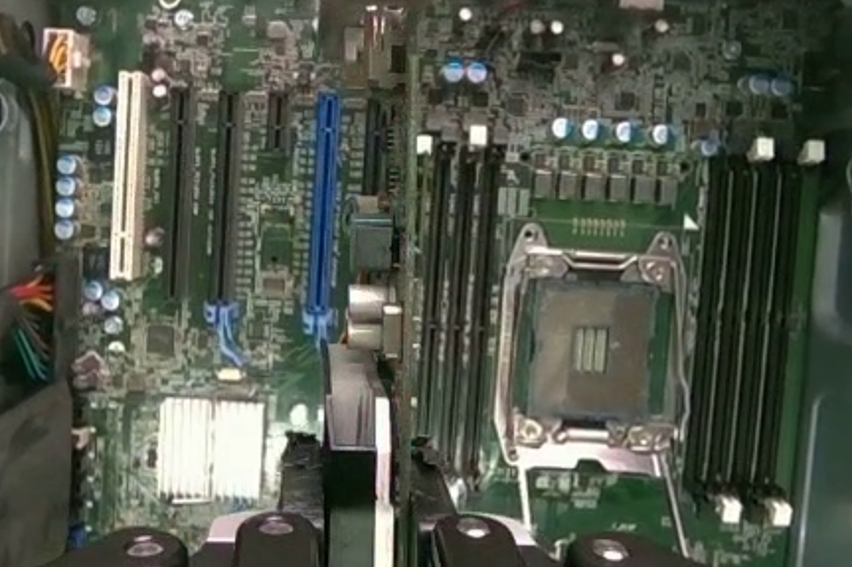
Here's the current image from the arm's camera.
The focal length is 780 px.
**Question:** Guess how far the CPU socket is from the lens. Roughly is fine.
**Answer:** ~33 cm.

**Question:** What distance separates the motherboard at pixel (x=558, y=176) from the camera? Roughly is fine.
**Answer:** ~32 cm.

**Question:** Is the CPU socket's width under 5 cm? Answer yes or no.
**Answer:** No.

